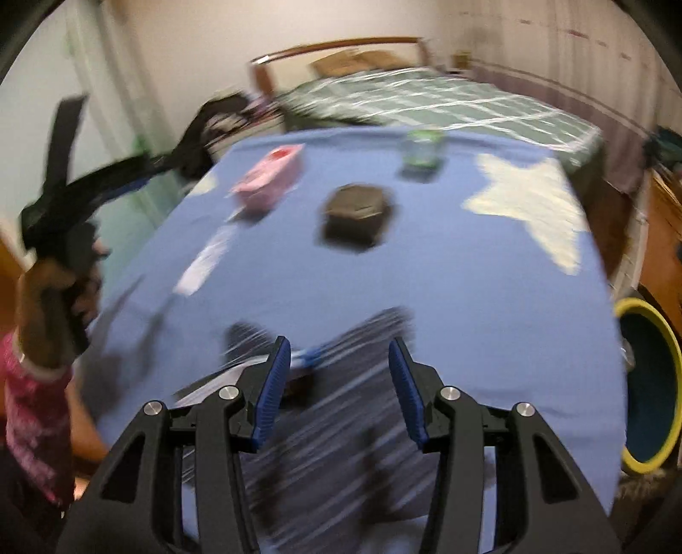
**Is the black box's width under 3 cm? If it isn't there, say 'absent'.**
no

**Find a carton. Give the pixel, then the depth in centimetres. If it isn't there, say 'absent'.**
(271,179), 30 cm

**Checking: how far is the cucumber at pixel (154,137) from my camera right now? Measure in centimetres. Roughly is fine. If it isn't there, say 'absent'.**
absent

